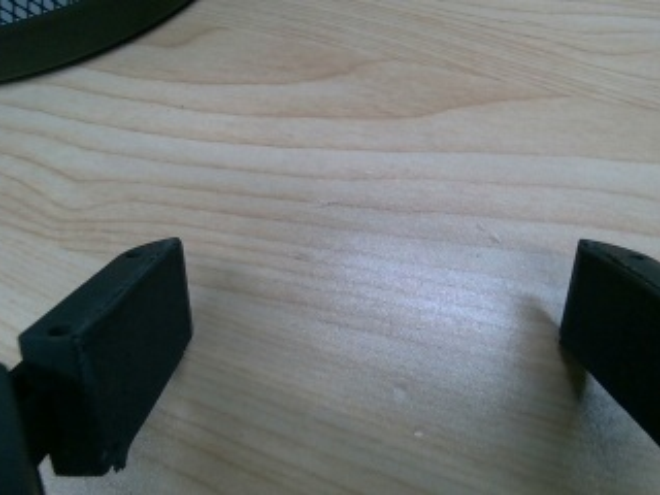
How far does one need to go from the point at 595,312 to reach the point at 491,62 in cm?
9.0

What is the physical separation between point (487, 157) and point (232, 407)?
0.295 feet

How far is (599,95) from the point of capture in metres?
0.131

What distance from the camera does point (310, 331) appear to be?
0.101 meters

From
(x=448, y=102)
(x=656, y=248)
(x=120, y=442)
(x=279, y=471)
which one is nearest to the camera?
(x=120, y=442)

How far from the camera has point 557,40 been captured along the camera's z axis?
0.141m

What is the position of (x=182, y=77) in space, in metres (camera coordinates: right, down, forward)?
(-0.045, -0.052, 0.137)

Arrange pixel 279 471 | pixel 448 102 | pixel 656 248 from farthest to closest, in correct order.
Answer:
pixel 448 102, pixel 656 248, pixel 279 471

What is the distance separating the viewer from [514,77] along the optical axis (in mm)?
134

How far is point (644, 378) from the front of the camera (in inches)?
2.69

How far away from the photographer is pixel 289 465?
0.291 feet

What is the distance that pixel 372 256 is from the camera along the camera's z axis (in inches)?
4.27

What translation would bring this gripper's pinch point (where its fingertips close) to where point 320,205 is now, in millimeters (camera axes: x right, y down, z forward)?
(-14, -17, 3)

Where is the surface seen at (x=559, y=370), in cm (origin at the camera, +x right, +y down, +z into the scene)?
(5.0, 2.7, 9.6)

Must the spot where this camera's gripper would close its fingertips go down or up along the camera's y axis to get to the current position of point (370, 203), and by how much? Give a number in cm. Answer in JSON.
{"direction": "up", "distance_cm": 1.8}

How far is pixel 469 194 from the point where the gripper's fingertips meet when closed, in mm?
32

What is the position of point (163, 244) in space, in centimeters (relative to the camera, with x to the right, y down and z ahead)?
(-3.1, -0.1, 8.5)

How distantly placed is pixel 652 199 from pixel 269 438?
0.112 meters

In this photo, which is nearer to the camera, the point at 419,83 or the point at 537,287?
the point at 537,287

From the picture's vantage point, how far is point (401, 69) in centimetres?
13.7

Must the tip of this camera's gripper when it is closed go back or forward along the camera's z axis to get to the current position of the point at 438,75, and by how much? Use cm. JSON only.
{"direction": "forward", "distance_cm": 2.3}

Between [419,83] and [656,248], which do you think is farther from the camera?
[419,83]

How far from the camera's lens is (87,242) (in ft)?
0.367

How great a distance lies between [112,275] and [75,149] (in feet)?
0.228

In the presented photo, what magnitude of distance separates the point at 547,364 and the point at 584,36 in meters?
0.110

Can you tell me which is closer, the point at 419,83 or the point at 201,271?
the point at 201,271

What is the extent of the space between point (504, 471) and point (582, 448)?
0.017m
